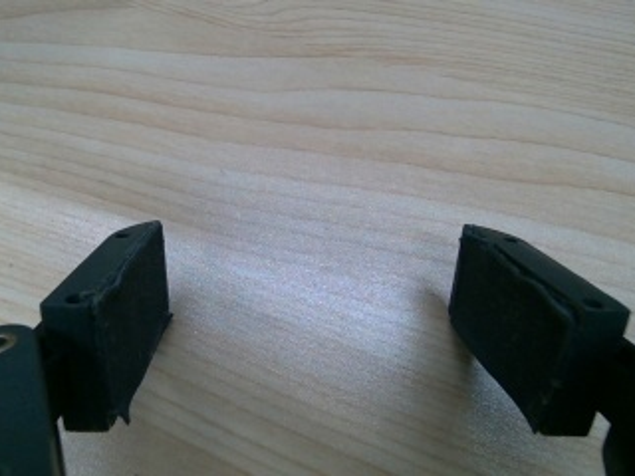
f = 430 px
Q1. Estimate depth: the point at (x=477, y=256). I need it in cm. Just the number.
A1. 8.6

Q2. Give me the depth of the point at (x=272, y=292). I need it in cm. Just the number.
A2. 10.7

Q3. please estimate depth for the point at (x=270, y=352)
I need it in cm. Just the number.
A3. 10.0

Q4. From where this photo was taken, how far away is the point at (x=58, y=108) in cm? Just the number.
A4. 12.9

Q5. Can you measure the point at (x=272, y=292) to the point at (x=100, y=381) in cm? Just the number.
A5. 5.1

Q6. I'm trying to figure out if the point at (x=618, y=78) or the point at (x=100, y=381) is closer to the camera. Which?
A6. point at (x=100, y=381)

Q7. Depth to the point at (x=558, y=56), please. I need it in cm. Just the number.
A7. 16.0

